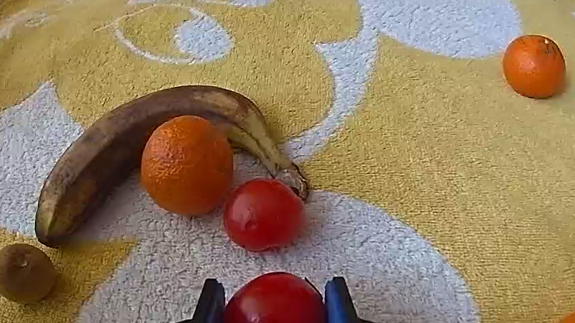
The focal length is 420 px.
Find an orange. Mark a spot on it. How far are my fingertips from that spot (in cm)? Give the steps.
Where the fingertips would meet: pixel (278, 299), depth ≈ 12.9 cm
Orange: pixel (188, 156), depth ≈ 15.9 cm
Ahead = object depth - fingertip depth = 15.9 - 12.9 = 3.0 cm
Right of the fingertips ≈ -3.4 cm
Down from the fingertips ≈ -4.7 cm
Total distance = sqrt(ahead^2 + right^2 + down^2) = sqrt(3.0^2 + (-3.4)^2 + (-4.7)^2) = 6.5 cm
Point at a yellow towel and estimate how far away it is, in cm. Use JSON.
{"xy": [474, 211], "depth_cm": 16.7}
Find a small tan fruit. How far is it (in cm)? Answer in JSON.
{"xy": [24, 274], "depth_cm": 14.3}
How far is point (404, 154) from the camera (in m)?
0.193
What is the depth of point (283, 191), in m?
0.156
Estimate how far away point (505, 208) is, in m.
0.167
